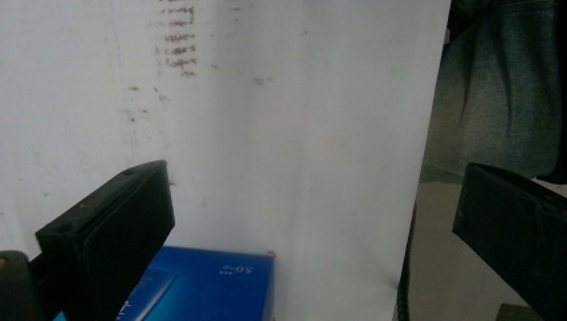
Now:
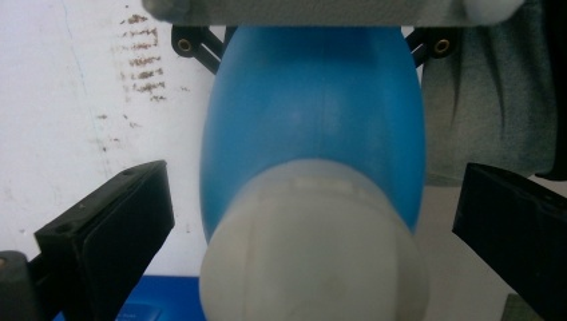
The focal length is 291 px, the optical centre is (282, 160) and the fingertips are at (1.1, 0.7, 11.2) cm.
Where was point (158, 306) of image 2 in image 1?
[174, 273]
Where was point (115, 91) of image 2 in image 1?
[148, 65]
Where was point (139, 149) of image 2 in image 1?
[166, 121]
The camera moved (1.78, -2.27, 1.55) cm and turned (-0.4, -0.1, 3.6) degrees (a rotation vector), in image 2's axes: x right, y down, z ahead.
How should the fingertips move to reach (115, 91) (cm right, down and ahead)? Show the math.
Same point in image 1: (148, 65)
Lens distortion: small
Without the rotation = (148, 65) rotated by (0.4, 0.1, -3.6) degrees = (143, 71)
Shift in x = 143 - 115 = 28 px
Pixels from centre = 143 - 282 = -139 px
Depth = (focal length · move right - pixels from centre · move ahead) / shift = (291 · 1.78 - (-139) · 1.55) / 28 = (517.98 - (-215.45)) / 28 = 733.43 / 28 = 26.2 cm
Right of the camera ≈ -15.2 cm
Down from the camera ≈ -6.2 cm
From the fingertips = (right, down, depth) - fingertips = (-15.2, -6.2, 26.2) - (1.1, 0.7, 11.2) = (-16.3, -6.9, 15.0) cm
Would closing now pinch that exact spot? no
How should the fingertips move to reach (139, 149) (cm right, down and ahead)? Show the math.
Same point in image 1: (166, 121)
Lens distortion: small
Without the rotation = (166, 121) rotated by (0.4, 0.1, -3.6) degrees = (164, 126)
Shift in x = 164 - 139 = 25 px
Pixels from centre = 164 - 282 = -118 px
Depth = (focal length · move right - pixels from centre · move ahead) / shift = (291 · 1.78 - (-118) · 1.55) / 25 = (517.98 - (-182.9)) / 25 = 700.88 / 25 = 28.0 cm
Right of the camera = (x - centre x) · depth / focal length = (139 - 282) · 28.0 / 291 = -13.8 cm
Down from the camera = (y - centre y) · depth / focal length = (149 - 160) · 28.0 / 291 = -1.1 cm
From the fingertips = (right, down, depth) - fingertips = (-13.8, -1.1, 28.0) - (1.1, 0.7, 11.2) = (-14.9, -1.8, 16.8) cm
Would closing now pinch that exact spot? no
